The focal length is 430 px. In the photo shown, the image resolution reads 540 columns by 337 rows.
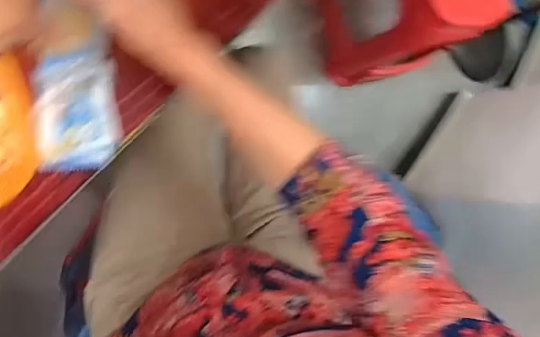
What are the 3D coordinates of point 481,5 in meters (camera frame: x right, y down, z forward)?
(0.499, -0.342, 0.835)

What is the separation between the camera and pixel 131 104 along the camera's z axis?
439mm

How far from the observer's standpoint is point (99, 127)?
1.318 ft

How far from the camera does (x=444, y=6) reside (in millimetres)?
789

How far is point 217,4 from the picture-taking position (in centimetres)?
42.8

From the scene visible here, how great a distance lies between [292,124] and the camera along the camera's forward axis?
1.204 ft

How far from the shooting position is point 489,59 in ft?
4.51

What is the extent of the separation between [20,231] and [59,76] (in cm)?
17.3

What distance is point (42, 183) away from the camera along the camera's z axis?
41.1 centimetres

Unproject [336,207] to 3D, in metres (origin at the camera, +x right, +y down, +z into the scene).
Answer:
(0.056, 0.033, 0.356)

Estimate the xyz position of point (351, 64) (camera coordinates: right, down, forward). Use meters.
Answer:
(0.227, -0.279, 1.129)

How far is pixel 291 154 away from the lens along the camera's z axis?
0.37 metres

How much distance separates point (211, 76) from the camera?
1.160ft
